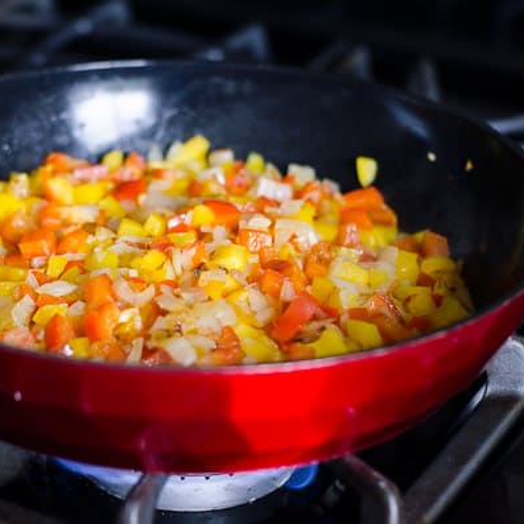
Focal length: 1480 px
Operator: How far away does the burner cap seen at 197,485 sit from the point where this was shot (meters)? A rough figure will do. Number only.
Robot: 0.56
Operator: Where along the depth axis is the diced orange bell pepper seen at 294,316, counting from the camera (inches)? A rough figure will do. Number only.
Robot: 22
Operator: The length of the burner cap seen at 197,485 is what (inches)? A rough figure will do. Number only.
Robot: 4
